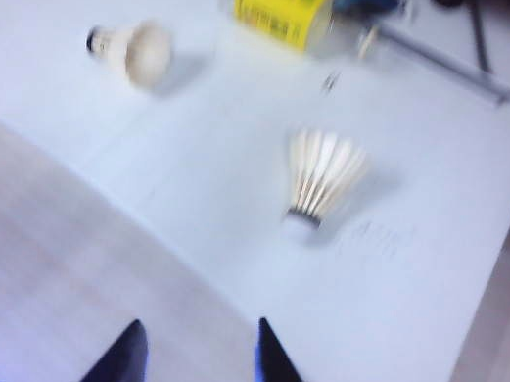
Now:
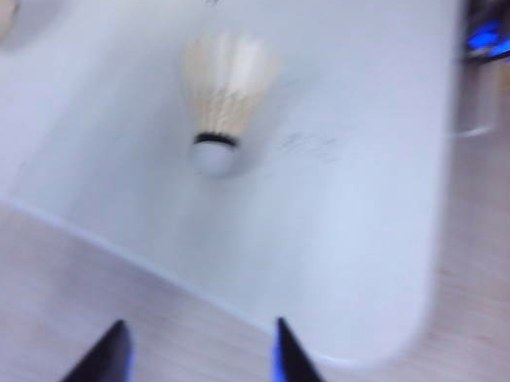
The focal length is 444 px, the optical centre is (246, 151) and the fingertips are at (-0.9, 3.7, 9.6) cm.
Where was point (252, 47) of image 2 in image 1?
[350, 151]
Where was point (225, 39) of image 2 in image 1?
[330, 140]
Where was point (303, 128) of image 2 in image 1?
[377, 221]
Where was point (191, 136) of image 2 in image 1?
[286, 206]
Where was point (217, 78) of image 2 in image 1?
[318, 168]
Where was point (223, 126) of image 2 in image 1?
[313, 206]
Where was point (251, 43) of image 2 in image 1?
[350, 147]
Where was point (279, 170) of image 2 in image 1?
[348, 252]
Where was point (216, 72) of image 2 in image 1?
[318, 163]
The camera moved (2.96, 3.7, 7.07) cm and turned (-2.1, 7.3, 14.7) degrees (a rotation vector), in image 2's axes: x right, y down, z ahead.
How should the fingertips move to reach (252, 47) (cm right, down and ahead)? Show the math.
Same point in image 1: (350, 151)
Lens distortion: small
With the camera's turn undone = (350, 151) rotated by (2.1, -7.3, -14.7) degrees = (287, 116)
Shift in y = 116 − 47 = 69 px
Pixels from centre = 116 − 151 = -35 px
Depth = (focal length × move down − pixels from centre × move ahead) ÷ shift = (444 × 3.7 − (-35) × 7.07) ÷ 69 = (1642.8 − (-247.45)) ÷ 69 = 1890.25 ÷ 69 = 27.4 cm
Right of the camera = (x − centre x) × depth ÷ focal length = (252 − 246) × 27.4 ÷ 444 = 0.4 cm
Down from the camera = (y − centre y) × depth ÷ focal length = (47 − 151) × 27.4 ÷ 444 = -6.4 cm
Offset = (right, down, depth) − fingertips = (0.4, -6.4, 27.4) − (-0.9, 3.7, 9.6) = (1.3, -10.1, 17.8) cm
Between the fingers? no
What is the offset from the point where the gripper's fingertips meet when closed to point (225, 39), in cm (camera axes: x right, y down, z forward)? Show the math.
Same point in image 1: (330, 140)
Lens distortion: small
With the camera's turn undone = (330, 140) rotated by (2.1, -7.3, -14.7) degrees = (266, 111)
Shift in y = 111 − 39 = 72 px
Pixels from centre = 111 − 151 = -40 px
Depth = (focal length × move down − pixels from centre × move ahead) ÷ shift = (444 × 3.7 − (-40) × 7.07) ÷ 72 = (1642.8 − (-282.8)) ÷ 72 = 1925.6 ÷ 72 = 26.7 cm
Right of the camera = (x − centre x) × depth ÷ focal length = (225 − 246) × 26.7 ÷ 444 = -1.3 cm
Down from the camera = (y − centre y) × depth ÷ focal length = (39 − 151) × 26.7 ÷ 444 = -6.7 cm
Offset = (right, down, depth) − fingertips = (-1.3, -6.7, 26.7) − (-0.9, 3.7, 9.6) = (-0.4, -10.4, 17.1) cm
Between the fingers? no
